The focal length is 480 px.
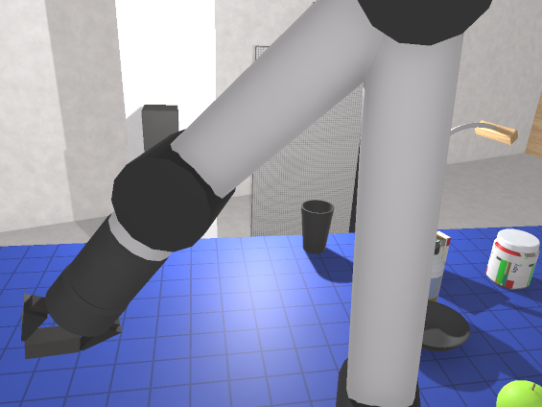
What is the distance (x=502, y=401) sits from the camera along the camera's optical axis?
0.582 metres

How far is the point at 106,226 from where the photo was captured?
473 millimetres

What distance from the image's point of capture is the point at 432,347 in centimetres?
69.3

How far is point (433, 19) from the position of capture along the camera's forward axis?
29.8 centimetres

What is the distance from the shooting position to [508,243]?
86.5cm

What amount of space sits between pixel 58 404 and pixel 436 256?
0.598 metres

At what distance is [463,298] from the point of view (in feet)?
2.825

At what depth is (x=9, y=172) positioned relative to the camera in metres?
2.481

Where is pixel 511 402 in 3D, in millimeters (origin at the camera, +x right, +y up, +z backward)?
(299, -247, -569)

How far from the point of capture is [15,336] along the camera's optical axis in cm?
73.7

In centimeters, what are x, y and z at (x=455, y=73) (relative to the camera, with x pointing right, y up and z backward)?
(13.3, 9.4, -33.7)

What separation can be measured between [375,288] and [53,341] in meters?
0.360

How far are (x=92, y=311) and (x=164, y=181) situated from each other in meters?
0.169

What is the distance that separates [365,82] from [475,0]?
0.321ft
